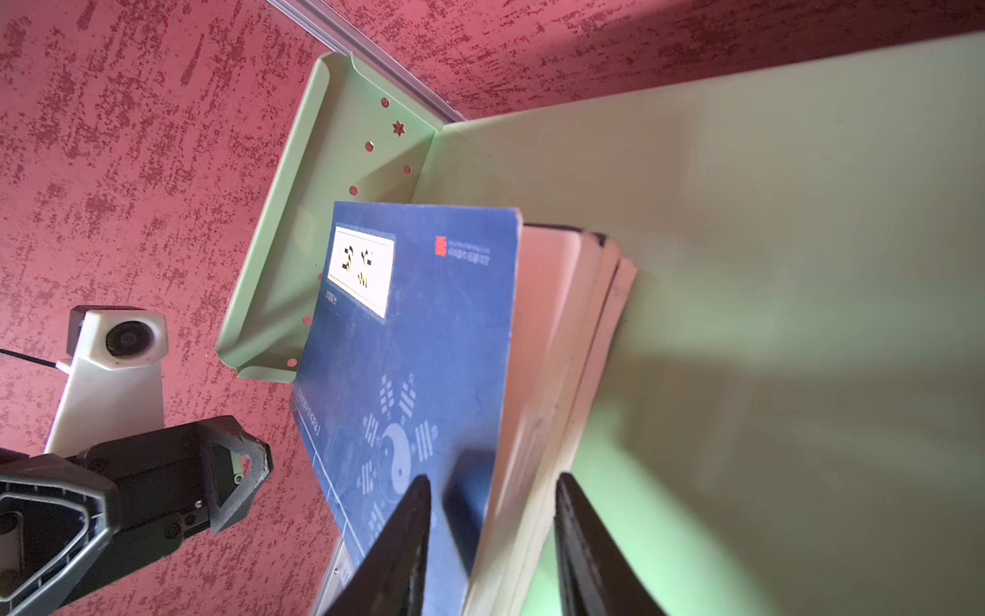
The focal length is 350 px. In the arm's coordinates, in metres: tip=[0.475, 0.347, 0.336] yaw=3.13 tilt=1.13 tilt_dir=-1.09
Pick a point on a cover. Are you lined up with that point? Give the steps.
Cover: at (401, 370)
Where the gripper would land if it went straight down: (482, 496)
Offset right in the image ≈ -0.028 m
Offset up in the image ≈ 0.037 m
Image right, in the arm's axes = (cos(yaw), sin(yaw)) = (cos(3.13), sin(3.13)) = (-1.000, 0.012)
Image up, in the arm's axes = (-sin(yaw), cos(yaw)) = (-0.012, -1.000)
Move = offset right × image right + offset up × image up = -0.028 × (-1.000, 0.012) + 0.037 × (-0.012, -1.000) = (0.028, -0.037) m
Target = tip + move = (0.475, 0.347) + (0.028, -0.037) = (0.503, 0.310) m
Length of the move = √(0.028² + (-0.037)²) = 0.046 m
Lined up (within 0.02 m)? 0.046 ≥ 0.02, so no
